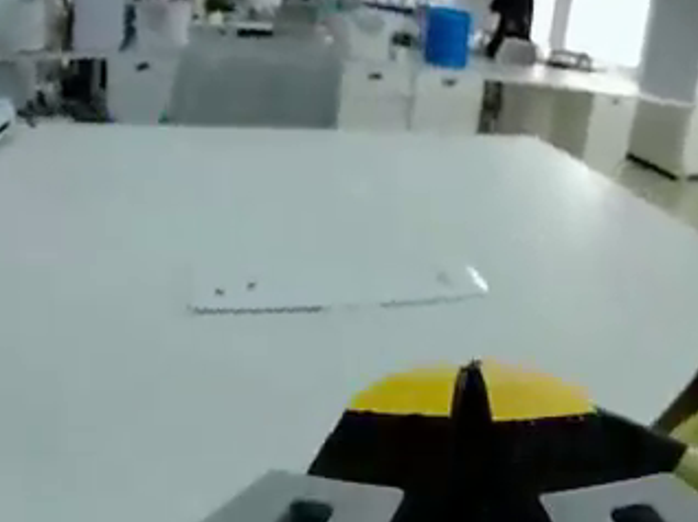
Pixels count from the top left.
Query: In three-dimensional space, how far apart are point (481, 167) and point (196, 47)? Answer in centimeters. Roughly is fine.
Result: Estimated: 80cm.
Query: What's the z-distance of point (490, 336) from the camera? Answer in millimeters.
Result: That's 411mm.
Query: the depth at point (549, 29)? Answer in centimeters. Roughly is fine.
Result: Close to 511cm.
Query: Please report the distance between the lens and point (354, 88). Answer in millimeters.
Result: The camera is 2243mm from point (354, 88).
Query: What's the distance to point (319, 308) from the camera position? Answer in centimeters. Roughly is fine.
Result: Its depth is about 44cm.
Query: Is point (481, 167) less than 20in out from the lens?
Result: no
